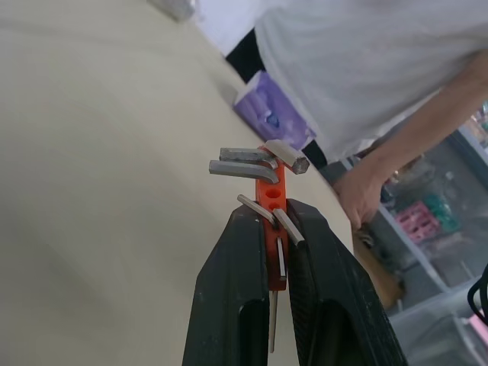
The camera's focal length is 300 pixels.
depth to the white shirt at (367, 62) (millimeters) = 641
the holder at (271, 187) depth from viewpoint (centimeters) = 9.4
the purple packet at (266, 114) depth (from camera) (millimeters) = 500
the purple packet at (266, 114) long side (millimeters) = 150
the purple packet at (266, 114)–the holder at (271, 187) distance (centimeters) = 42.4
